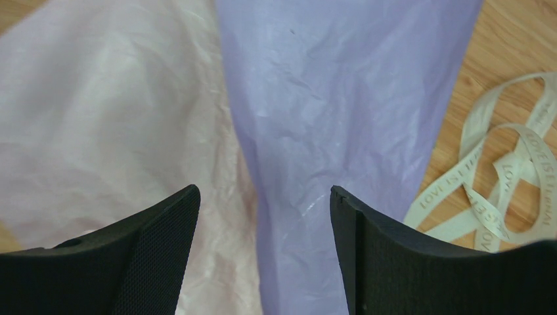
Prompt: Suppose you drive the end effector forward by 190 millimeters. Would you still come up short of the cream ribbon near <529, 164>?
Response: no

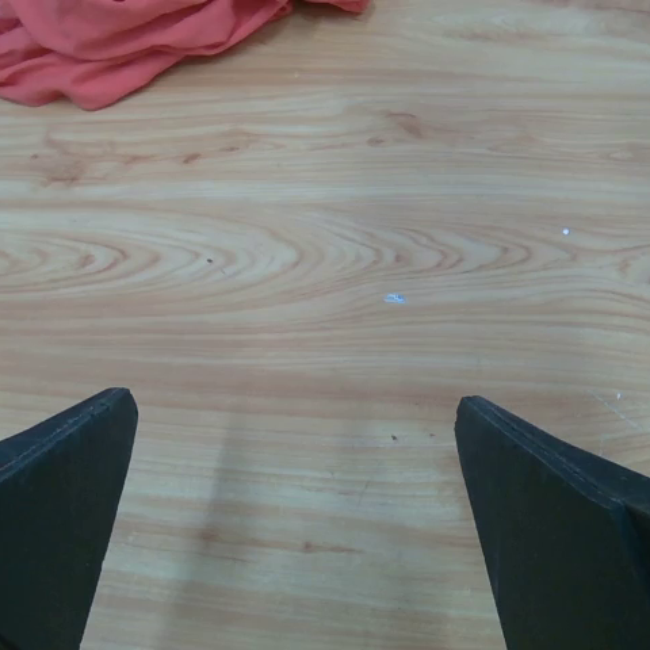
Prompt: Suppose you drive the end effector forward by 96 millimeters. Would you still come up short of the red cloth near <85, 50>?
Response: yes

